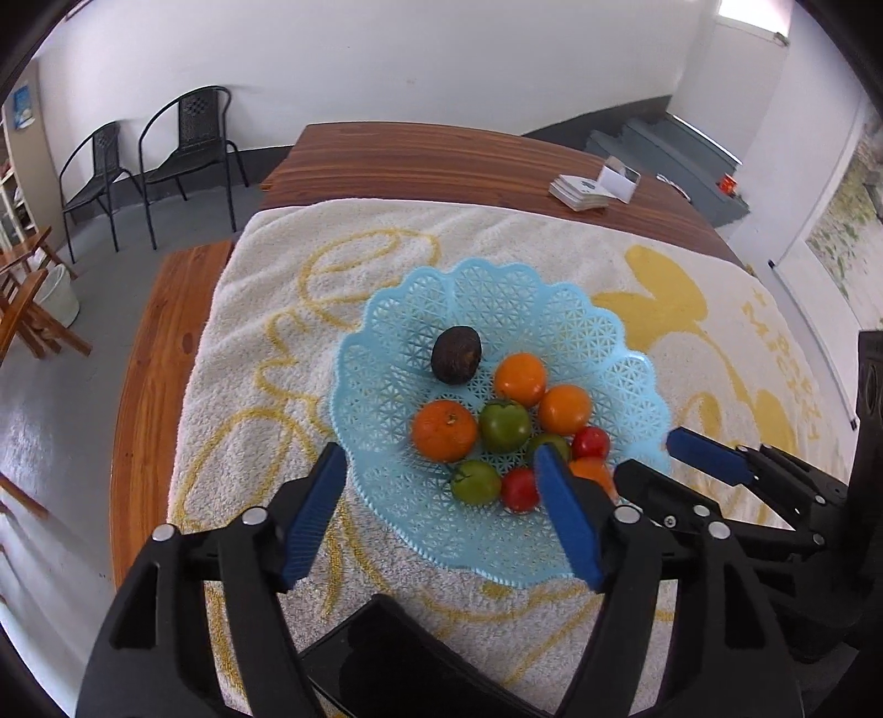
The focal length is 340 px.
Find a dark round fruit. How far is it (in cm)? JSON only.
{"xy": [455, 360], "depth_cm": 22.3}
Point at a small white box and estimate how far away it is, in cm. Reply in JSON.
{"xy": [621, 183], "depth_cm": 50.4}
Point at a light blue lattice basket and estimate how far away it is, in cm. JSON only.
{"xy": [384, 377], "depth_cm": 21.6}
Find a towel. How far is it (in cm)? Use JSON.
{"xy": [249, 362], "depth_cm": 22.8}
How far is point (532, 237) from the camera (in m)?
0.37
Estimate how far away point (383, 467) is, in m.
0.18
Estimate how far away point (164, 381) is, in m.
0.51
